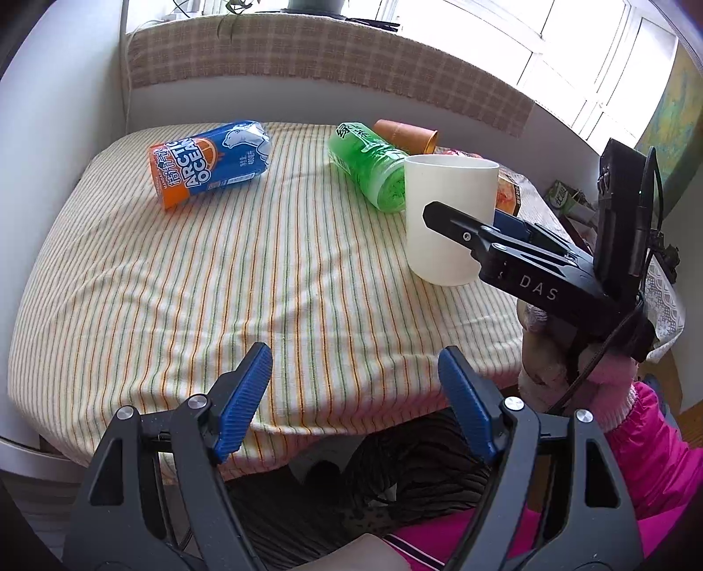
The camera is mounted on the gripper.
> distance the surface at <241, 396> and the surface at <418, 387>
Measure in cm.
The real-world distance between the surface at <241, 396> and the surface at <418, 387> is approximately 13.4cm.
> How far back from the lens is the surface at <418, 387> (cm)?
The surface at <418, 387> lies at roughly 17.6cm from the camera.
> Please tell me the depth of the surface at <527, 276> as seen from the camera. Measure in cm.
The z-distance from the camera to the surface at <527, 276> is 10.6cm.
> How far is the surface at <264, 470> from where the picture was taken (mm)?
The camera sees the surface at <264, 470> at a depth of 138mm.
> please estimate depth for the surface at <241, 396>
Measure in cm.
The range from the camera to the surface at <241, 396> is 7.7cm.
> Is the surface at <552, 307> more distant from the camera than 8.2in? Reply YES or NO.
NO
